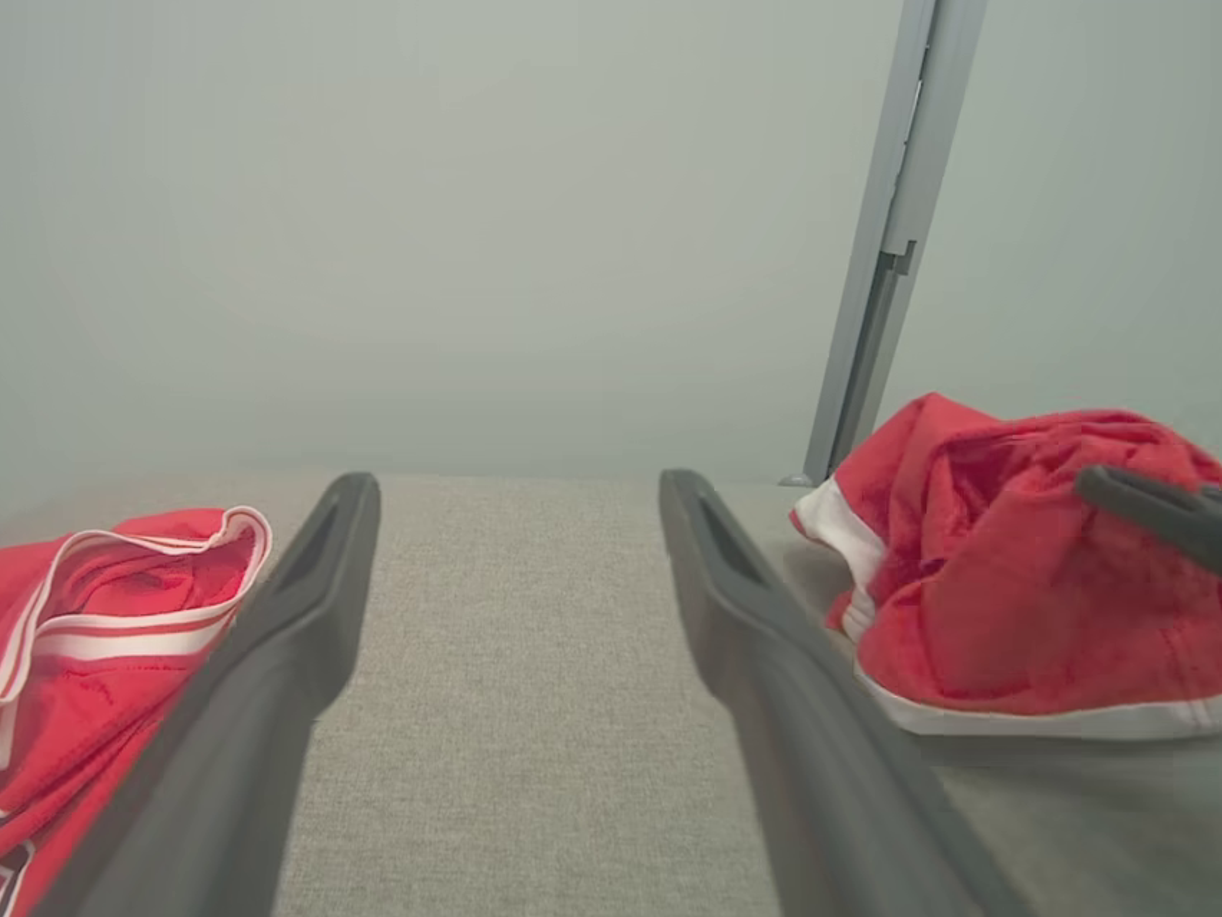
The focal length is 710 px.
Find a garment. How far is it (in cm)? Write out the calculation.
Position in the image: (1037, 623)
Edges: (1063, 735), (1073, 414)
Size in the image = sqrt((1073 - 1063)**2 + (735 - 414)**2) = 321 px
Real size ~ 11.4 cm
Distance from the camera = focal length * real size / size in the image = 710 * 11.4 / 321 = 25.2 cm
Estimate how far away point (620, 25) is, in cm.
60.3
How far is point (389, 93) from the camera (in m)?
0.617
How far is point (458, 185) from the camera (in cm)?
65.2
